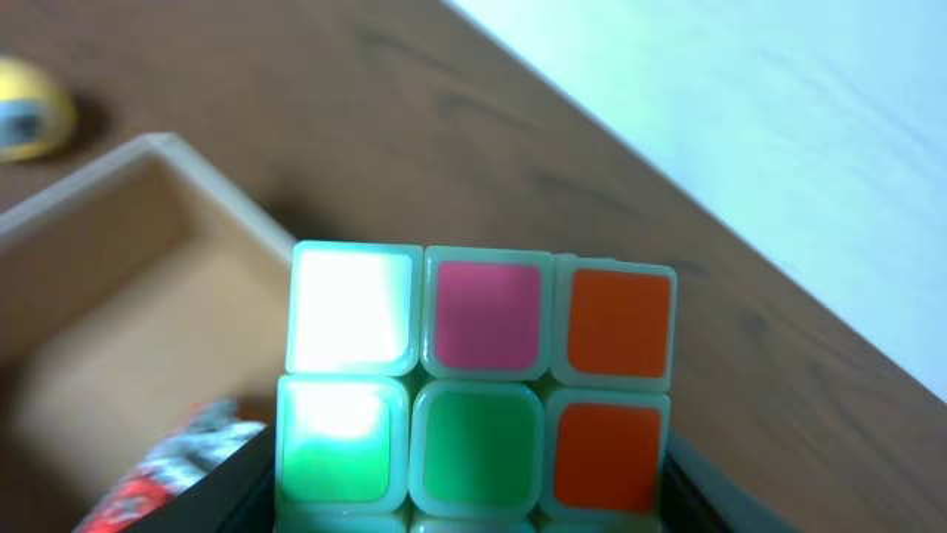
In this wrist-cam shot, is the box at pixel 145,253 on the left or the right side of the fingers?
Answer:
Left.
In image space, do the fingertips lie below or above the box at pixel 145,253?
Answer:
Below.
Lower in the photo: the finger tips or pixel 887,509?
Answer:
Pixel 887,509.
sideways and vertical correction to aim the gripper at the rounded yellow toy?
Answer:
Left: 24.9 centimetres, up: 3.8 centimetres.
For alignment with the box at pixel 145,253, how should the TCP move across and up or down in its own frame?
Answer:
Left: 19.0 centimetres, down: 3.9 centimetres.
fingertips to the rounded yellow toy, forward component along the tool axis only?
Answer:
21.1 centimetres.
